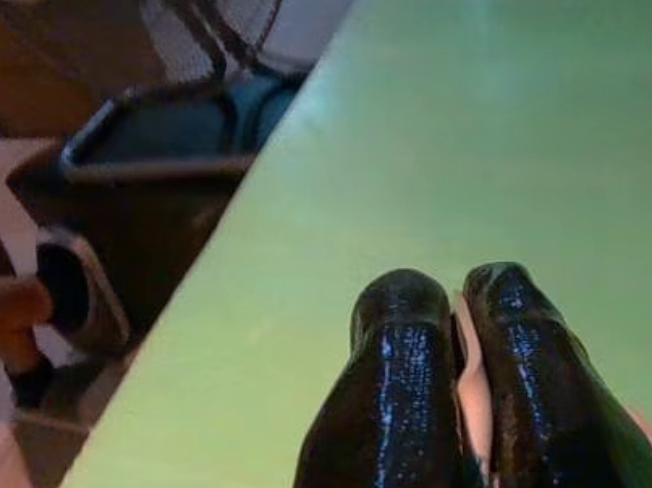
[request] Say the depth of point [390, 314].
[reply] Approximately 7.8 centimetres
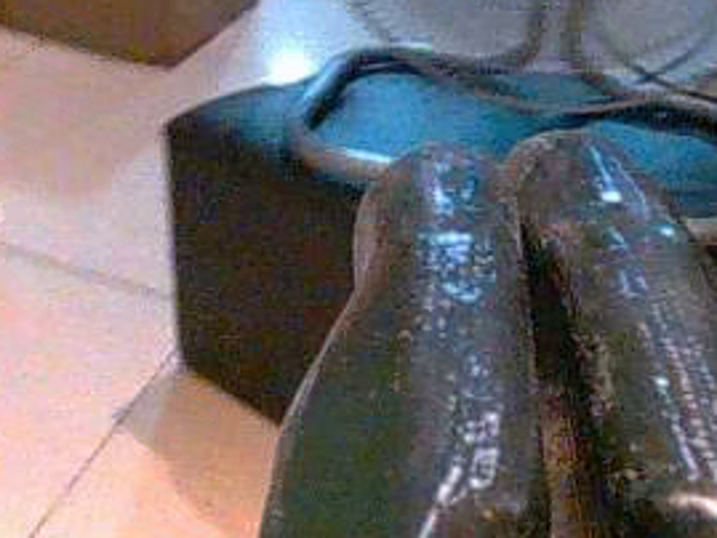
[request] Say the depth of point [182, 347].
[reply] Approximately 105.2 centimetres
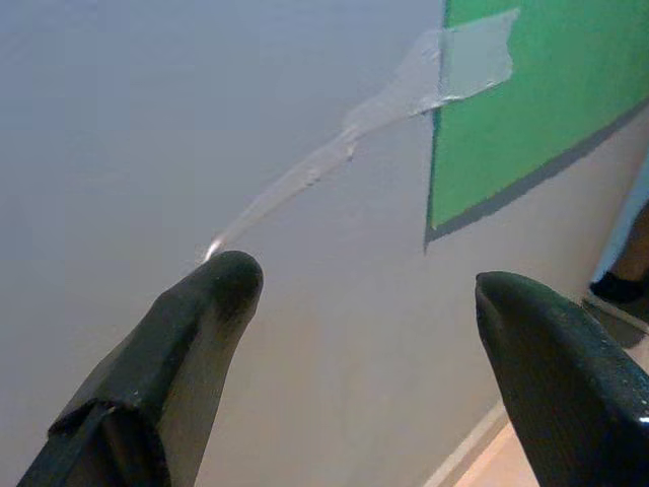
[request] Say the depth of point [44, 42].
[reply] Approximately 13.1 centimetres
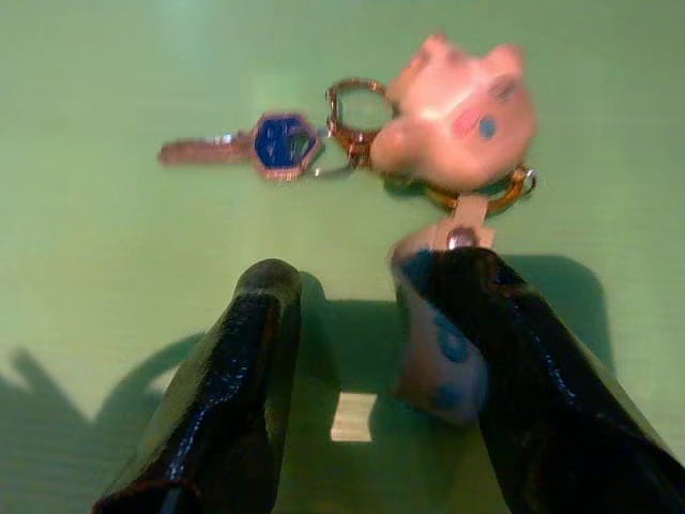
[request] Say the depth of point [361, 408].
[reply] Approximately 9.7 centimetres
